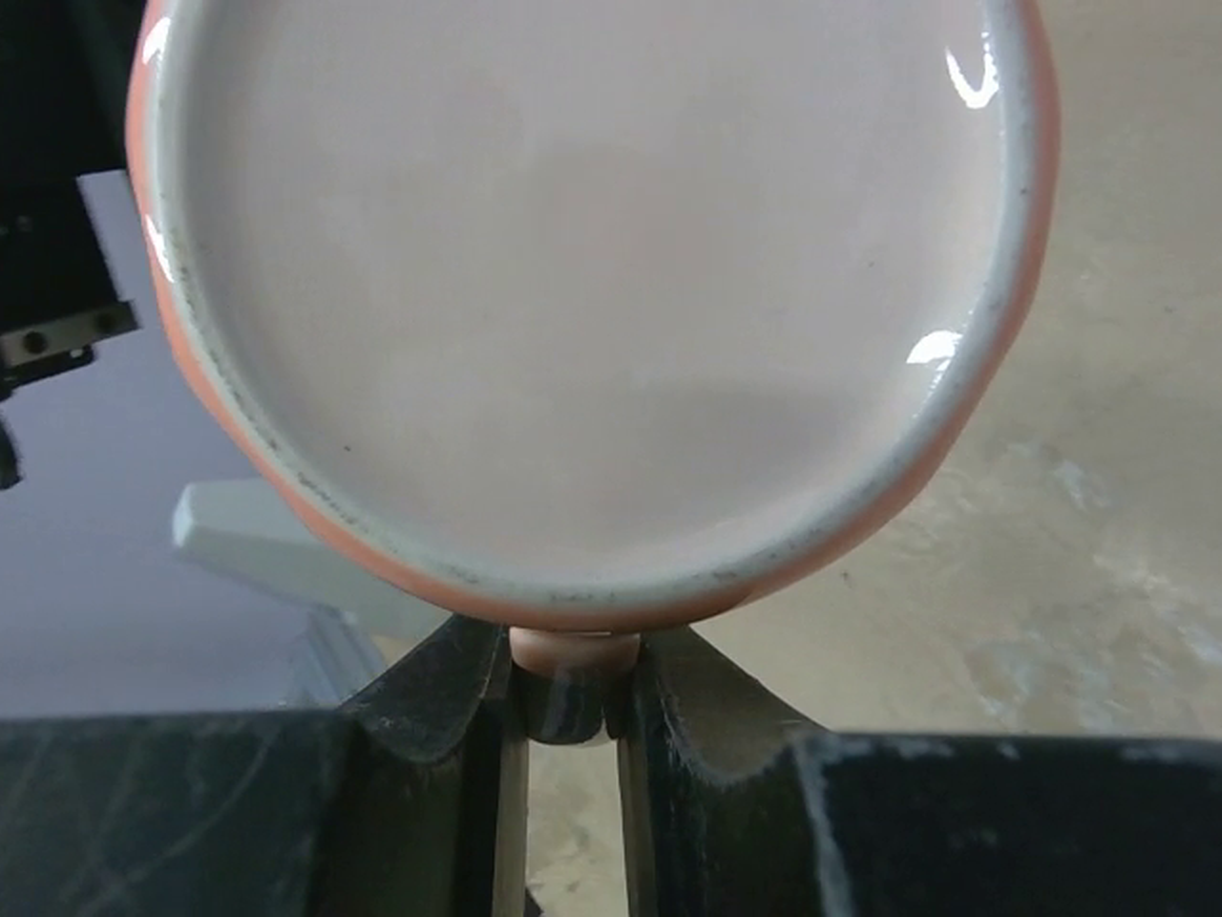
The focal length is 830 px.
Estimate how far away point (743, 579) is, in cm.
8.4
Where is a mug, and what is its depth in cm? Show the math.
Pixel: (594, 253)
Edges: (163, 317), (1022, 317)
Size in the image = 1022 - 163 = 859 px
Actual size ~ 8.7 cm
Distance = focal length * actual size / size in the image = 830 * 8.7 / 859 = 8.4 cm
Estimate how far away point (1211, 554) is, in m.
0.281
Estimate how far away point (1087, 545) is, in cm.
31.0
